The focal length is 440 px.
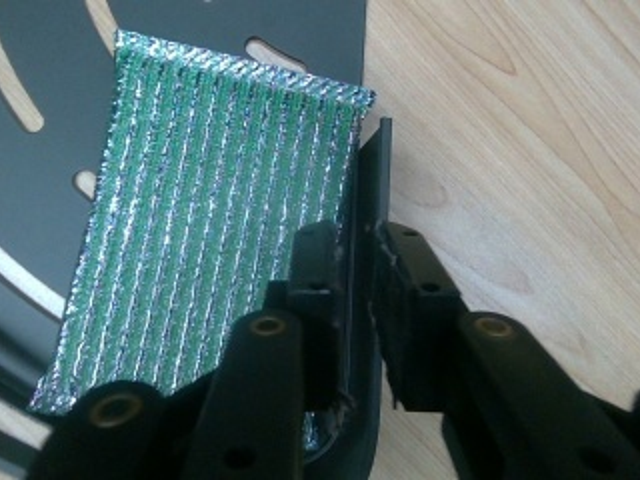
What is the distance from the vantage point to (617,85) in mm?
192

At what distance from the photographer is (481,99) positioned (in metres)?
0.181

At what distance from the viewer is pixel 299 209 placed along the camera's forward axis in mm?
140

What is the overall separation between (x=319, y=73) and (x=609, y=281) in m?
0.149

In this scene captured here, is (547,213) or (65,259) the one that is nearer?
(65,259)

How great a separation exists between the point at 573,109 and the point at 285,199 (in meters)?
0.136

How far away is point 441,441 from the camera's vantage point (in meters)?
0.170

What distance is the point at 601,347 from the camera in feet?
0.603

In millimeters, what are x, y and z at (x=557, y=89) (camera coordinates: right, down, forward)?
(101, -65, 187)

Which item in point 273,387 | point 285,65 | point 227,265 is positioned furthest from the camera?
point 285,65

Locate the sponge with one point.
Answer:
(209, 219)

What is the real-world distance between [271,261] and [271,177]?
0.027 meters

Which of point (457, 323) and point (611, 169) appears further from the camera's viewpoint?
point (611, 169)

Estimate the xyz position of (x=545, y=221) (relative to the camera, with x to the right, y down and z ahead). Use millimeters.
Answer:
(94, -8, 183)

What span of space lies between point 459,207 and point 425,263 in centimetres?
10.1

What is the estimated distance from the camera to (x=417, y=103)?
0.579 feet

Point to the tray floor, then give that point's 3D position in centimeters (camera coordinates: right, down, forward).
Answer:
(309, 31), at (-0.4, -8.2, 17.1)

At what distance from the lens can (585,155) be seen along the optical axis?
187 millimetres

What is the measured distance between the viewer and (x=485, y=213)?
17.9cm
